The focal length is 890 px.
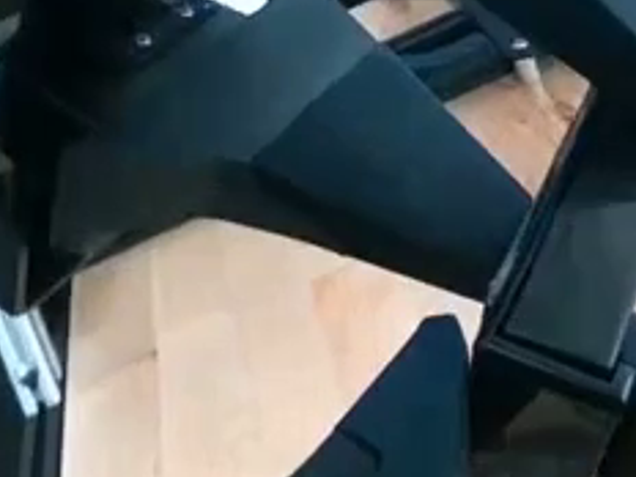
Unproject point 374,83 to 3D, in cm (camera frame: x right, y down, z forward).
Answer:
(1.0, -2.6, 14.9)

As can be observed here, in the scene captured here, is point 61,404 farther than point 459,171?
Yes

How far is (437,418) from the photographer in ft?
0.253

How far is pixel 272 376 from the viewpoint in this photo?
17.30 inches

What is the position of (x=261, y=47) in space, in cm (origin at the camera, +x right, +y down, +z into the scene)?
(-0.9, -3.2, 15.0)

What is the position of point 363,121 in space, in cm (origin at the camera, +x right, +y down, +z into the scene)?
(0.8, -1.9, 14.3)

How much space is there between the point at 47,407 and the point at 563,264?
44.2cm

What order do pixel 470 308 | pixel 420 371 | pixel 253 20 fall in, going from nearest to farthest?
pixel 420 371 → pixel 253 20 → pixel 470 308

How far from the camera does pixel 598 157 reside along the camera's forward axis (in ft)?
0.320

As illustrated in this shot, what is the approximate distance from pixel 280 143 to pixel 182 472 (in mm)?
310

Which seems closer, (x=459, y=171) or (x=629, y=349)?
(x=629, y=349)

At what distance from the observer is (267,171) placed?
0.133 meters

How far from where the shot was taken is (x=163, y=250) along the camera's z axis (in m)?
0.559

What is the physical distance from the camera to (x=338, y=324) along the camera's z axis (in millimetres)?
446

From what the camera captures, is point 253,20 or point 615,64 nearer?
point 615,64

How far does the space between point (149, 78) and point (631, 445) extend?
92mm

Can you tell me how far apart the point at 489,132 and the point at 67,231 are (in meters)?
0.390

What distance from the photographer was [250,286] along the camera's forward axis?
49.7cm

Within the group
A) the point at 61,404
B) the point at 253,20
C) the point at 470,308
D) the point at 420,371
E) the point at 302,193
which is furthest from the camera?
the point at 61,404

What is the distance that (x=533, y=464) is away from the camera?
93 millimetres

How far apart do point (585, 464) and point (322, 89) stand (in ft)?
0.255

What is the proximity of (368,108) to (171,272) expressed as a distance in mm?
405

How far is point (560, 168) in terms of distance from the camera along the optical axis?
0.098 metres
